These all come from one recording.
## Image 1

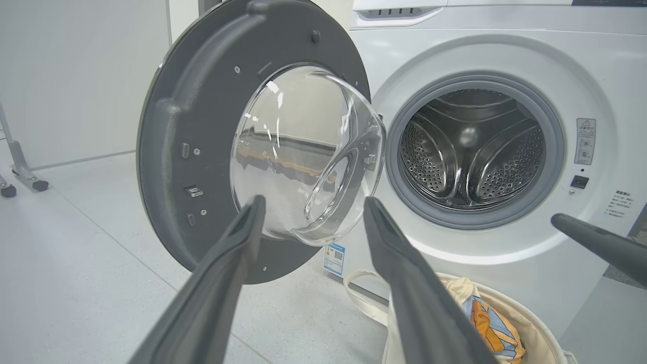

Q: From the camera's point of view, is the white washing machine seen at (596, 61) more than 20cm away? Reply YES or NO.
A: YES
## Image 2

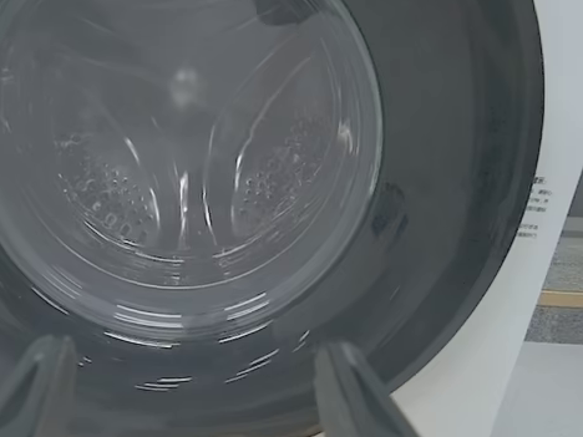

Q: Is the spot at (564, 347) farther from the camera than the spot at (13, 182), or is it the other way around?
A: spot at (564, 347)
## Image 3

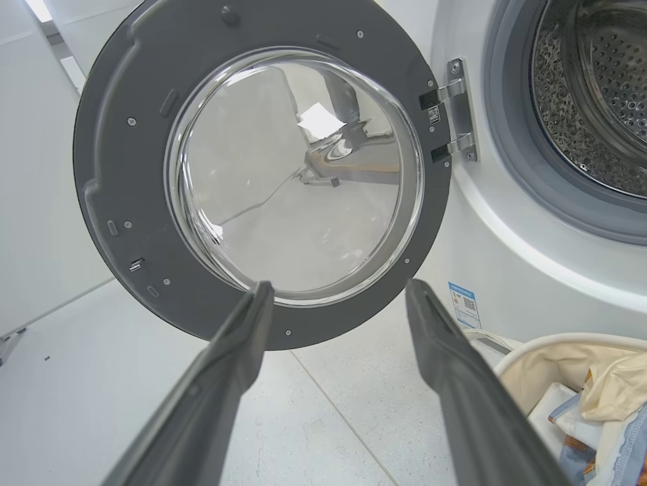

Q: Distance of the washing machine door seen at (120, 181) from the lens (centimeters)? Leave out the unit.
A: 38.2
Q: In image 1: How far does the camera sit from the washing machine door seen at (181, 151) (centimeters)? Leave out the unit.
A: 27.5
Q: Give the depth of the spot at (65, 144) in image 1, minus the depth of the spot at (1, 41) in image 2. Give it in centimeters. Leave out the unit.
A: 101.6
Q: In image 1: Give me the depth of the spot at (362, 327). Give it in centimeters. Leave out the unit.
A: 73.2
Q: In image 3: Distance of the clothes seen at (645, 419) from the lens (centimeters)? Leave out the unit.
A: 29.1
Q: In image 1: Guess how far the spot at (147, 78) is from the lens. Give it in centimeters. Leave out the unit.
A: 175.9
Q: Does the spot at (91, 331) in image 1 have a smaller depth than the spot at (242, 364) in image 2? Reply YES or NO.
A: NO
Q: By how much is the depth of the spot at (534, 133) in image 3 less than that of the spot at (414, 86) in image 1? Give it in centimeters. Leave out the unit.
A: 9.4
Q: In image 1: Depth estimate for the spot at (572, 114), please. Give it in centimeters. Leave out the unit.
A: 44.9
